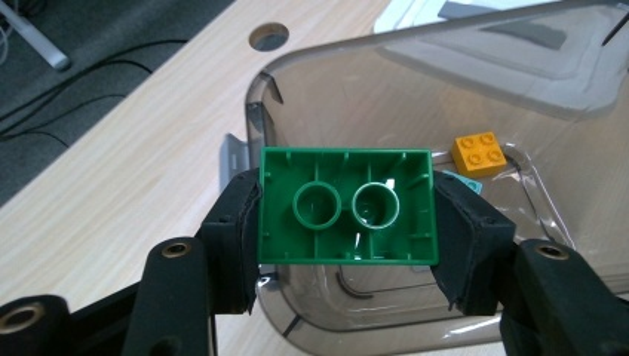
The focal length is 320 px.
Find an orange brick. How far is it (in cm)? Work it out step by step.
Pixel: (476, 152)
Endpoints: (474, 135), (482, 175)
Apparent size = sqrt((482 - 474)**2 + (175 - 135)**2) = 41 px
True size ~ 3.4 cm
Depth = focal length * true size / apparent size = 320 * 3.4 / 41 = 26.5 cm
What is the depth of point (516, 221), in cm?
26.0
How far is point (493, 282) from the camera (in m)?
0.076
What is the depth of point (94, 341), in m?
0.061
